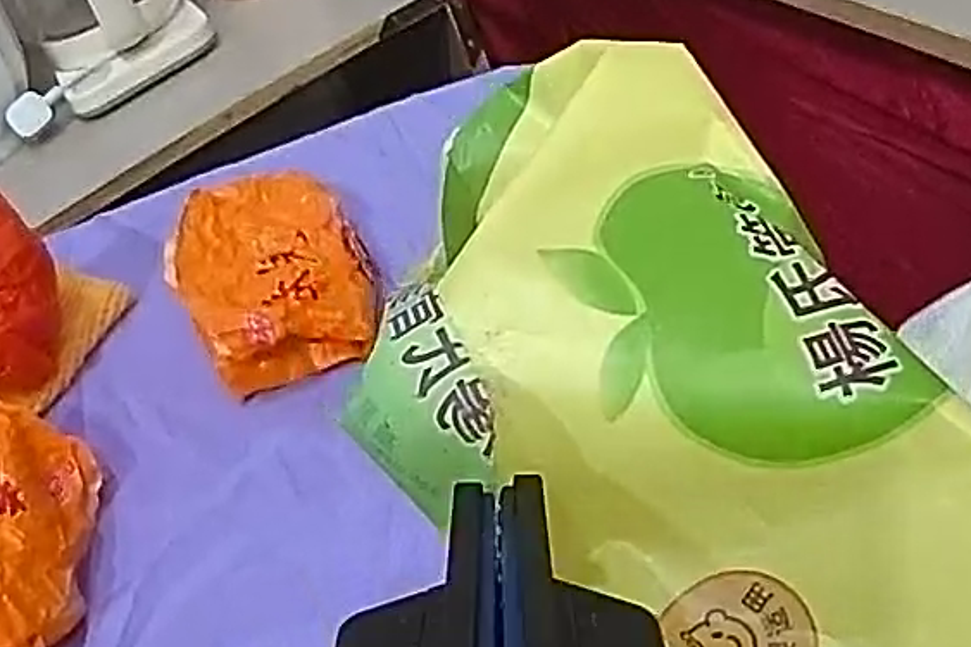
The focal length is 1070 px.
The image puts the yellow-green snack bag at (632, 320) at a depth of 0.136 m.
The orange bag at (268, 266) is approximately 0.085 m in width.
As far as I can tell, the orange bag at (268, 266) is 0.491 m from the camera.
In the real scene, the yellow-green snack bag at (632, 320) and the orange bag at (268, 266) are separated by 0.377 m, point to point.
